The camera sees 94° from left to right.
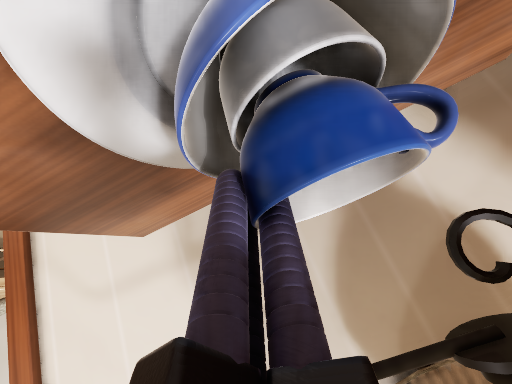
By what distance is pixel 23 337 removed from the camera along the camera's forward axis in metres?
0.608

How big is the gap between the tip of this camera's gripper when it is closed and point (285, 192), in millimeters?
57

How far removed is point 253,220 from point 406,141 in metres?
0.067

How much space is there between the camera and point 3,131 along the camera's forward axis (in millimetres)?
156

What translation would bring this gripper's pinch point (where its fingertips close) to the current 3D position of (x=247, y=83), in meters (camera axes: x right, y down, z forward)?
(0.001, -0.046, -0.040)

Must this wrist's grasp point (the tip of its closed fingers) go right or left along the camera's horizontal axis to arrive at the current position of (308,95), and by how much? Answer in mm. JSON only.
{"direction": "right", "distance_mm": 25}

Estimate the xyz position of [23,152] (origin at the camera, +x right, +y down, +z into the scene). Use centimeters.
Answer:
(-17.4, -3.0, 17.7)

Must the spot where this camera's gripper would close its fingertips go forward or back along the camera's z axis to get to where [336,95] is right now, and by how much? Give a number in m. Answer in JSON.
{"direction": "back", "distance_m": 0.051}

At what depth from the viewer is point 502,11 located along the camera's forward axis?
243 millimetres

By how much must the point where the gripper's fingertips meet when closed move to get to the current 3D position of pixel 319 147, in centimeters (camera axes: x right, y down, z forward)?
(2.7, -1.5, -5.8)

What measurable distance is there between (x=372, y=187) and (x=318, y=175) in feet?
0.267

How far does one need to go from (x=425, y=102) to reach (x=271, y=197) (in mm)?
95

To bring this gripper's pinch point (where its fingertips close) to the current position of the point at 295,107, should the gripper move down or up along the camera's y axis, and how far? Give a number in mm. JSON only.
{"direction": "up", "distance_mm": 32}

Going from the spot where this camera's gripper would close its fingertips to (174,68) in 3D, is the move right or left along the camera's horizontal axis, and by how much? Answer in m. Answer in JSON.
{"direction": "left", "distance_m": 0.049}

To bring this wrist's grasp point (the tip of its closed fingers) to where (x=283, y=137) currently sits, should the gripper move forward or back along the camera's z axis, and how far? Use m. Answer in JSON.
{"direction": "back", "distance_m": 0.050}

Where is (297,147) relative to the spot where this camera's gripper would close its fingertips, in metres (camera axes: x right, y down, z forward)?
(0.020, -0.015, -0.054)

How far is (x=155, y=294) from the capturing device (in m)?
0.556

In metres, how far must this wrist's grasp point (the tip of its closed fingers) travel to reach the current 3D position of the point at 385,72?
0.122

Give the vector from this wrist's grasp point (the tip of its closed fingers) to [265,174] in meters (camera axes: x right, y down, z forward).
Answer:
(0.008, -0.006, -0.046)

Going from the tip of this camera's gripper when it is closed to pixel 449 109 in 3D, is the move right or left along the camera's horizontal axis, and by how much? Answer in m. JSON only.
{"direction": "right", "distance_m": 0.094}
